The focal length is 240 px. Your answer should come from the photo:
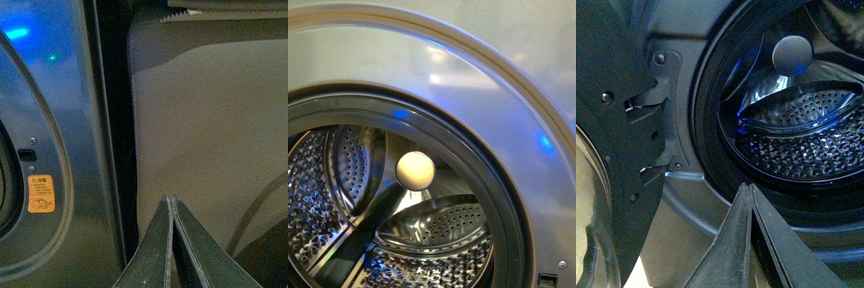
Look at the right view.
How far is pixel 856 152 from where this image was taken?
0.582 metres

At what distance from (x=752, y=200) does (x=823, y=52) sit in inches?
27.57

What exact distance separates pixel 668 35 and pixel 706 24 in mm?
38

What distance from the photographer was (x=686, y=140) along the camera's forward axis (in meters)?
0.294

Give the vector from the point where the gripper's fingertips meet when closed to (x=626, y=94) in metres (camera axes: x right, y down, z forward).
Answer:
(-0.089, -0.061, 0.098)

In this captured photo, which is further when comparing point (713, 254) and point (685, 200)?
point (685, 200)

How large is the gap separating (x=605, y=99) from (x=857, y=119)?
2.319 ft

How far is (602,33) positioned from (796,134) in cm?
66.8

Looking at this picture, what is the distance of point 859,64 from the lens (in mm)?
678

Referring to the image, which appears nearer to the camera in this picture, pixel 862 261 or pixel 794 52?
pixel 862 261

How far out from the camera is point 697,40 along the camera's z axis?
22.7 cm

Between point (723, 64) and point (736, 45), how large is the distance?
2.2cm

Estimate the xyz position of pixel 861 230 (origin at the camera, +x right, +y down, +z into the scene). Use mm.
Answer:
(225, 138, 373)

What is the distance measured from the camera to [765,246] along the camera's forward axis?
0.071 metres

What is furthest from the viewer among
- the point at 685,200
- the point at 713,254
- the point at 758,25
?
the point at 685,200

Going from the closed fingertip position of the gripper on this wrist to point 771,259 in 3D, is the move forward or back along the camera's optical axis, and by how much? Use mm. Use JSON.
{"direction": "back", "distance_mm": 36}

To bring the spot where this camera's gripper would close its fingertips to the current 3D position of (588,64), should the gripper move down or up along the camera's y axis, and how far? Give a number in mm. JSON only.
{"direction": "up", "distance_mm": 73}

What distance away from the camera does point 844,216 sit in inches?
14.87

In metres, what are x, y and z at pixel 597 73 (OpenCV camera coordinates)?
(-0.087, -0.050, 0.170)

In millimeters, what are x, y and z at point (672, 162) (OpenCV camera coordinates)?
(-61, 24, 309)

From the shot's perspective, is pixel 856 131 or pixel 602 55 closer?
pixel 602 55

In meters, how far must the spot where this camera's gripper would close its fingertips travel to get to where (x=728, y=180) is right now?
0.248

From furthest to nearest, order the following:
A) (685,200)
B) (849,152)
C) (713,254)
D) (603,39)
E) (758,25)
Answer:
(849,152) > (685,200) > (758,25) > (603,39) > (713,254)

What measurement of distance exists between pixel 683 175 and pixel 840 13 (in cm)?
56.9

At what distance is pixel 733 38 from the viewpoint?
8.96 inches

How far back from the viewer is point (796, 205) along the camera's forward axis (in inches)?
15.75

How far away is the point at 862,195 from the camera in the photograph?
395mm
